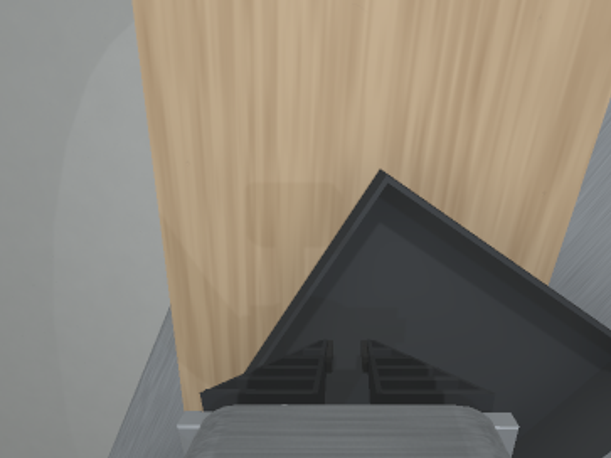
[INFO] estimated depth of the point at x=504, y=399: 0.187 m
[INFO] lens-to-point at x=495, y=165 distance: 0.160 m
[INFO] farther from viewpoint the point at x=318, y=330 vs the point at x=41, y=61: the point at x=41, y=61
[INFO] the point at x=185, y=369 to the point at x=495, y=165 straight line: 0.230 m
[INFO] depth of the point at x=393, y=250: 0.176 m
[INFO] nearest to cam (the point at x=288, y=113|the point at x=185, y=369): the point at x=288, y=113
